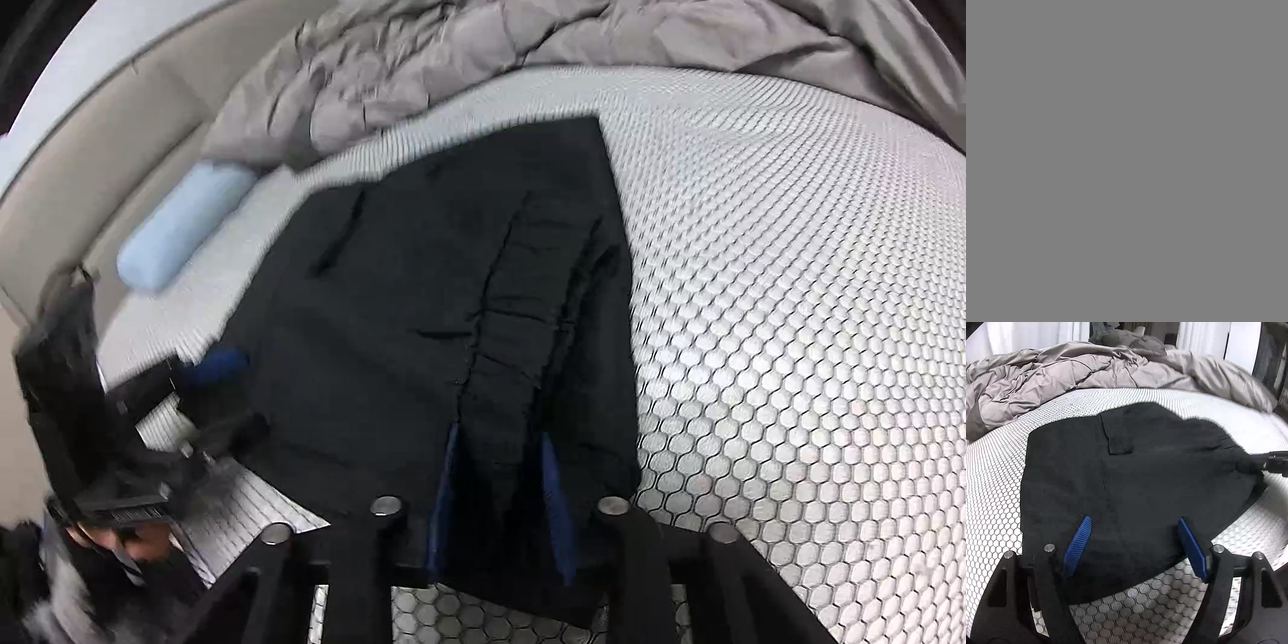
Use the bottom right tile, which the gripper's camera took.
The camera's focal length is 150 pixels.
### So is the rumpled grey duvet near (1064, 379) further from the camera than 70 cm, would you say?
Nope

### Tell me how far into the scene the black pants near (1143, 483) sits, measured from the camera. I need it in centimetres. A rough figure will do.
About 15 cm

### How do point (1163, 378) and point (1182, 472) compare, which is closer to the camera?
Point (1182, 472)

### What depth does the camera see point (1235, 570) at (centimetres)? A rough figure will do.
About 6 cm

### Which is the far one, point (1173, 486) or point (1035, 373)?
Point (1035, 373)

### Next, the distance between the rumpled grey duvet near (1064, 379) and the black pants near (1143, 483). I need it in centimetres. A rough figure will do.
About 57 cm

